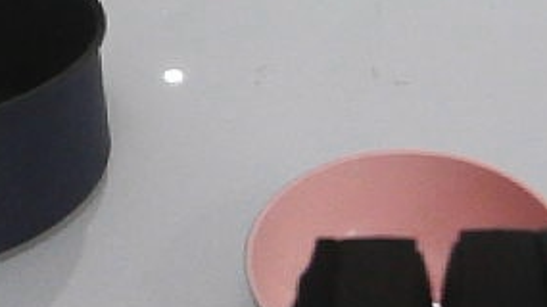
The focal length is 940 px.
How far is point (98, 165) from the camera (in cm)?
49.7
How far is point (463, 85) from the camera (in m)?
0.61
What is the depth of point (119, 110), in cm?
56.6
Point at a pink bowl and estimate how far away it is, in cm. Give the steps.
Pixel: (402, 198)
Opposite edges: (246, 253), (545, 203)
Apparent size = √((545 − 246)² + (253 − 203)²) = 303 px
True size ≈ 13.2 cm
Distance = focal length × true size / apparent size = 940 × 13.2 / 303 = 41.0 cm
